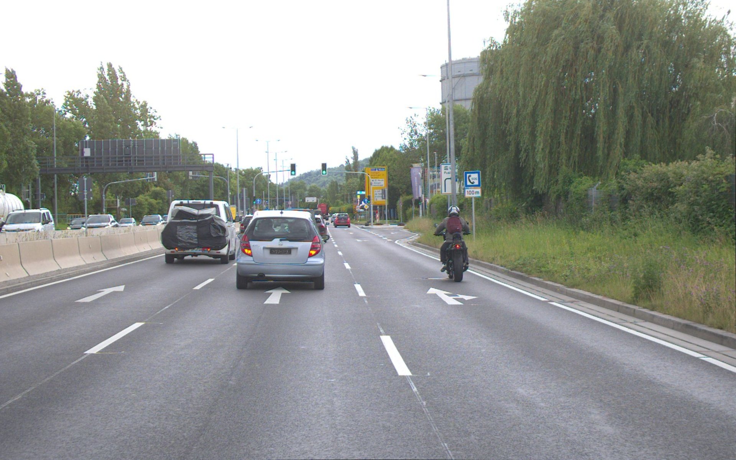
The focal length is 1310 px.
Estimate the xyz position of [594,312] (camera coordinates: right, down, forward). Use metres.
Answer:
(3.70, 1.40, 21.18)

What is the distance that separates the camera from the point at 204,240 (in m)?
36.5

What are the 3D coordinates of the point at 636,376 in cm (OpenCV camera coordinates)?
(258, 142, 1248)

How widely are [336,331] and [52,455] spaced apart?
979 centimetres

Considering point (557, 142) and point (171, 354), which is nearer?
point (171, 354)

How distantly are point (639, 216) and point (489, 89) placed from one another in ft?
72.6

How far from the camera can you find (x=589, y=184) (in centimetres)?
4912

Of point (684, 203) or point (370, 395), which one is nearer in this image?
point (370, 395)

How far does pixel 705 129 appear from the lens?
5289cm

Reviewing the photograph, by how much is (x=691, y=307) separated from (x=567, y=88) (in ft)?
111

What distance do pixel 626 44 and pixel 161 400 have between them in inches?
1712

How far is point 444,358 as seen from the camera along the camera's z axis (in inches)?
558

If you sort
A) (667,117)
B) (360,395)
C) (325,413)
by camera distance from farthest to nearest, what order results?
(667,117) → (360,395) → (325,413)

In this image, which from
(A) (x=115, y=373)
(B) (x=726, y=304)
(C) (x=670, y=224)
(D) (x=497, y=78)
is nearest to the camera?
(A) (x=115, y=373)

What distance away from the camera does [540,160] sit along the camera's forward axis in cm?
5529

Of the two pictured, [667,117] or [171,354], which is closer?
[171,354]

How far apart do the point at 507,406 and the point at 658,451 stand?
7.36 feet

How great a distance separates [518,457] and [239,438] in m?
1.90

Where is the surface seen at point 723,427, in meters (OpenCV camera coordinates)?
(2.61, 1.46, 9.56)

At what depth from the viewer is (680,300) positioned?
19.3m

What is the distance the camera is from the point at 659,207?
3583 centimetres

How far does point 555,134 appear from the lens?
51048 mm

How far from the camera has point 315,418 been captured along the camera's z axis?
984 cm
